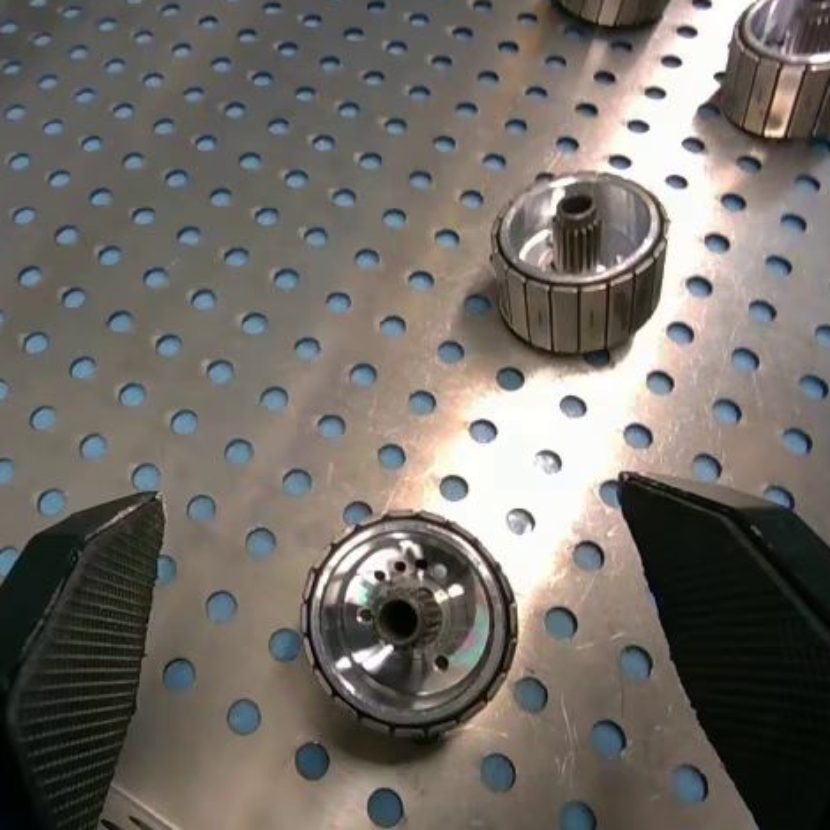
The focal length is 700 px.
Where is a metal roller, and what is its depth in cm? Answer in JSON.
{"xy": [578, 256], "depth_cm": 14.9}
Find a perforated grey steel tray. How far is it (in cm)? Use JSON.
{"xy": [103, 239], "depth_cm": 19.3}
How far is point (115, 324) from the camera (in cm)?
18.1
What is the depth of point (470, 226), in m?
0.18
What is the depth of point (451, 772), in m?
0.13
